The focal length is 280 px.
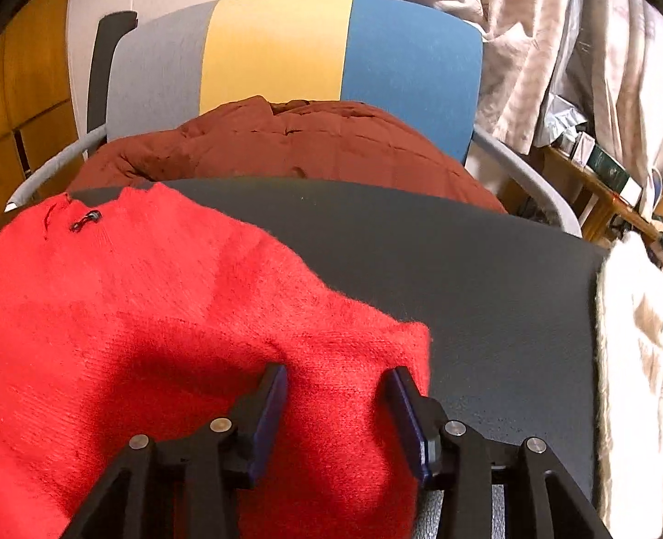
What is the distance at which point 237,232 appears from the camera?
6.89 inches

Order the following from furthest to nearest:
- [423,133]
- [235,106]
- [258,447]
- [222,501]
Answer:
1. [423,133]
2. [235,106]
3. [258,447]
4. [222,501]

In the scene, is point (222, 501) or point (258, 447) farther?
point (258, 447)

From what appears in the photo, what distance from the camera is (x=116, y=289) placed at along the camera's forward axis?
125 millimetres

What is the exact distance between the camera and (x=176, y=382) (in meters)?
0.107

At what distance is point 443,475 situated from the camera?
5.7 cm

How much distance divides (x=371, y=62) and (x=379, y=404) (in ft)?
2.452

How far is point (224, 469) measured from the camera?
0.056 meters

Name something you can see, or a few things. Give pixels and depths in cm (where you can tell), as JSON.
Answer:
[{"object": "cream fluffy garment", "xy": [652, 367]}, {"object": "sweater", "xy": [154, 307], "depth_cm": 12.3}]

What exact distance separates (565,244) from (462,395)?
0.265 meters

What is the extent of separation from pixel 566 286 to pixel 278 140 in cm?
38.8

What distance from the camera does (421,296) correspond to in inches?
6.61

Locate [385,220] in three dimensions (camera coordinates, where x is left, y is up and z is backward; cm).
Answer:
(-4.3, 4.0, -22.6)

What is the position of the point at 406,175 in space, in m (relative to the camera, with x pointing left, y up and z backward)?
(-0.092, 0.118, -0.330)

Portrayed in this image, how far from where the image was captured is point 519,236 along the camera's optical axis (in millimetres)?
242

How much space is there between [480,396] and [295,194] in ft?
0.687

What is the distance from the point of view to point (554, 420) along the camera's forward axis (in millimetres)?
108

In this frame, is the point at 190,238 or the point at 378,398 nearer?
the point at 378,398
